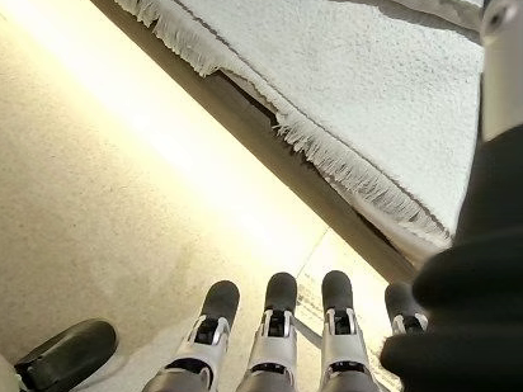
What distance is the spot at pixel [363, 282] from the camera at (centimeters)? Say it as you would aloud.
Sixty-nine centimetres
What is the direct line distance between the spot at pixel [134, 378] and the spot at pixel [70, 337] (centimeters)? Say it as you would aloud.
Eleven centimetres
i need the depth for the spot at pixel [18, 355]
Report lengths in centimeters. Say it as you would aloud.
Fifty-eight centimetres
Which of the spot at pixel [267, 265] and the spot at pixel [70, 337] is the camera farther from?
The spot at pixel [267, 265]
